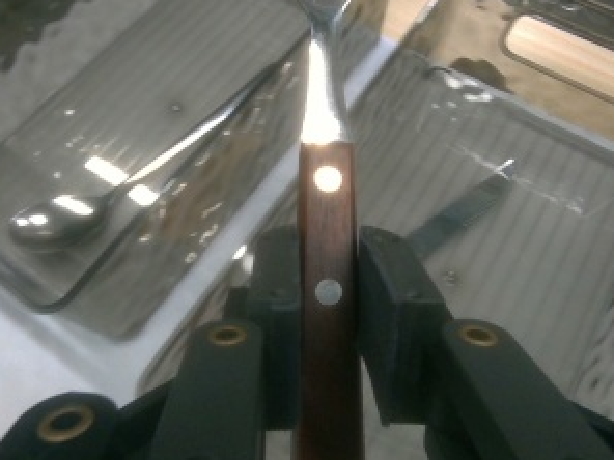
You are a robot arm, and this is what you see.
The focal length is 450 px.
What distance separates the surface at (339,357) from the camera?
roughly 8.3cm

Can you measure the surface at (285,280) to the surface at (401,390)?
roughly 2.6cm

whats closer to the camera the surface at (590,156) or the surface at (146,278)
the surface at (146,278)

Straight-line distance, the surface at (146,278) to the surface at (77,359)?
roughly 6.4cm

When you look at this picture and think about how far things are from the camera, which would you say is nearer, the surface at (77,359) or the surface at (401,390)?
the surface at (401,390)

